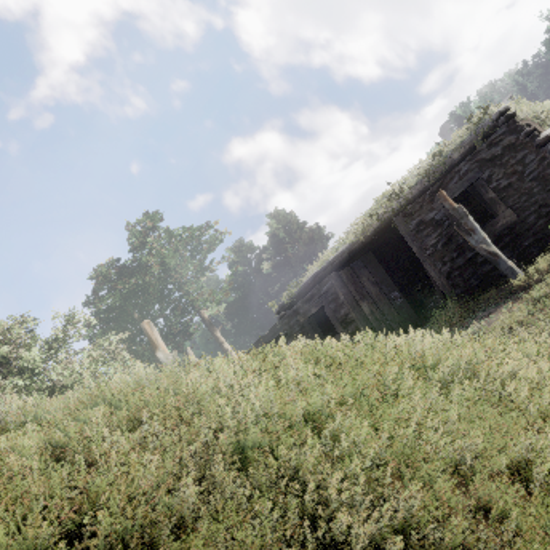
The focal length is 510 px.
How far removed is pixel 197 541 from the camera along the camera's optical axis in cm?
214

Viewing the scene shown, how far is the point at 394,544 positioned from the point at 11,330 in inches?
572

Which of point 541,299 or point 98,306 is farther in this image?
point 98,306

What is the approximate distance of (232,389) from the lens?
3.19 meters

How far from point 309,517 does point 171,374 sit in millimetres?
1864

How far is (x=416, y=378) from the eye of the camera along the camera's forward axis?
3581 millimetres

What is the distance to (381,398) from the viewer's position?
10.9 ft

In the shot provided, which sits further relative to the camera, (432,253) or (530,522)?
(432,253)

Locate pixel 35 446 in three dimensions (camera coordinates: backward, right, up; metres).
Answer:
(-2.51, -1.13, -0.79)

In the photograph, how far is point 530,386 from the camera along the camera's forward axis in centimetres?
399

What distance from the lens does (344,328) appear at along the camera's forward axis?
1429 cm

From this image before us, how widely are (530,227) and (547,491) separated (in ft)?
29.4

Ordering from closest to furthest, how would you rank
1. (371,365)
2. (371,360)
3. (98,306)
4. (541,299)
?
(371,365), (371,360), (541,299), (98,306)

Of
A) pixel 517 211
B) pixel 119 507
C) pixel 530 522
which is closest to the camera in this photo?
pixel 119 507

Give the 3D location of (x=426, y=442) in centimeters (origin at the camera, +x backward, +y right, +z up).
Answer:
(-308, 85, -93)

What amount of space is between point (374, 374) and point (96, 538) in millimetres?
2010

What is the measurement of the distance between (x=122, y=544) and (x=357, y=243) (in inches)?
465

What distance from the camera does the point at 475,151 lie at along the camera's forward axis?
35.6ft

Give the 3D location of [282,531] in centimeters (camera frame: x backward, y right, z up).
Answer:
(-223, 3, -102)

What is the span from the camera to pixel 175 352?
48.7 ft

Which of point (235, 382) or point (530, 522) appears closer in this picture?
point (530, 522)

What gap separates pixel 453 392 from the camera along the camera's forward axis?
3.59 meters

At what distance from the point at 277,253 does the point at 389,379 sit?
5044 centimetres
